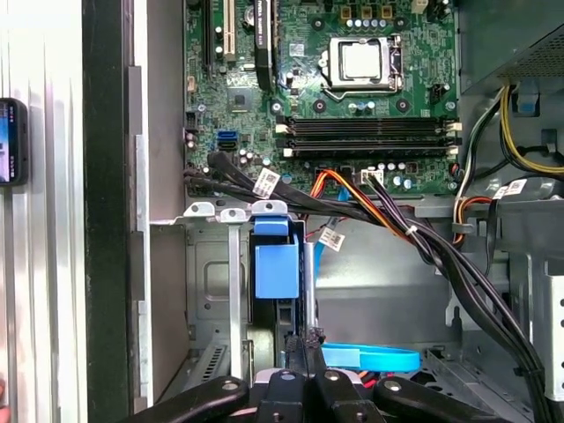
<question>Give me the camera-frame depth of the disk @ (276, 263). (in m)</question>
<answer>0.167</answer>
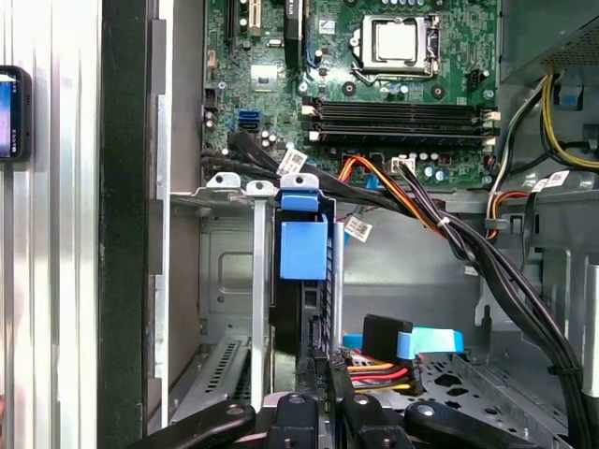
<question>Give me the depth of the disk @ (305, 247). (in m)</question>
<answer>0.168</answer>
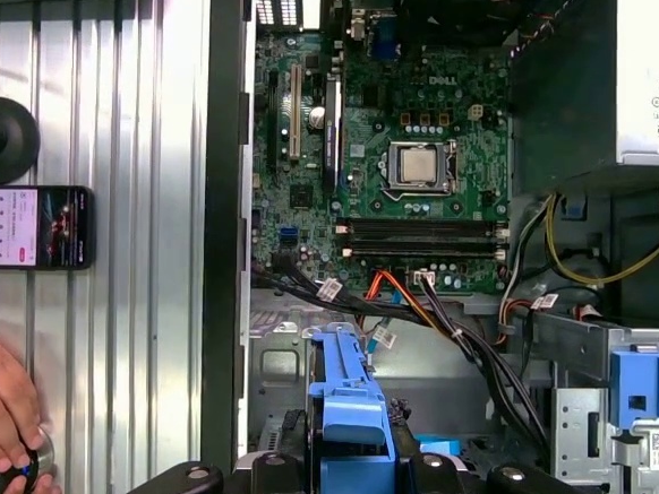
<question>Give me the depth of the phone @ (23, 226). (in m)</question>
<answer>0.411</answer>
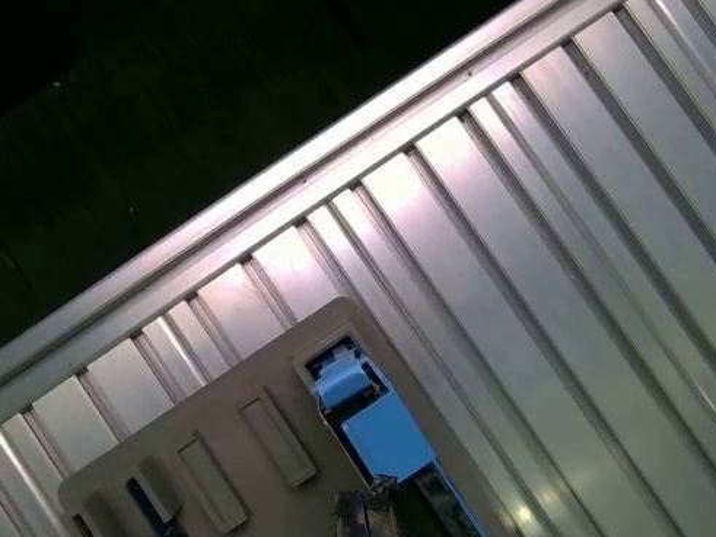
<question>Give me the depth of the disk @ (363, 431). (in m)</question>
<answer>0.188</answer>
